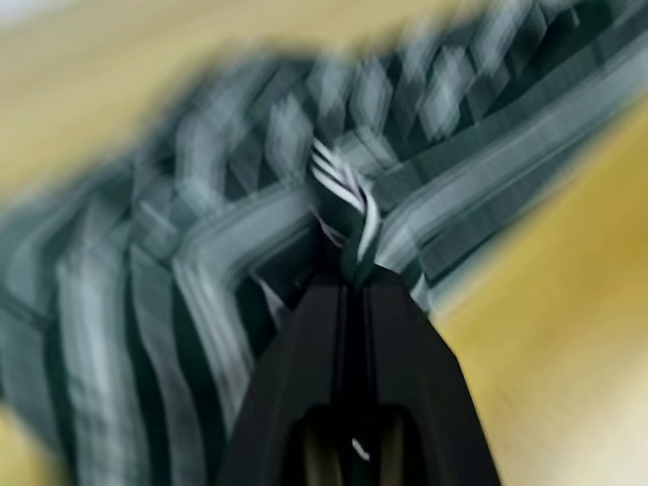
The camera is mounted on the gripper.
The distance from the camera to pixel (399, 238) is 14.2 centimeters.
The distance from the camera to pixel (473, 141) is 17.1 centimeters.
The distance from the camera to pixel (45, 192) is 19.1 centimeters.
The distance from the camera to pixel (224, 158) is 16.7 centimeters.
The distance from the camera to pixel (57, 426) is 12.2 centimeters.
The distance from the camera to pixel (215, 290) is 13.3 centimeters.
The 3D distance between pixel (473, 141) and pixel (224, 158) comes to 13.8 centimeters.
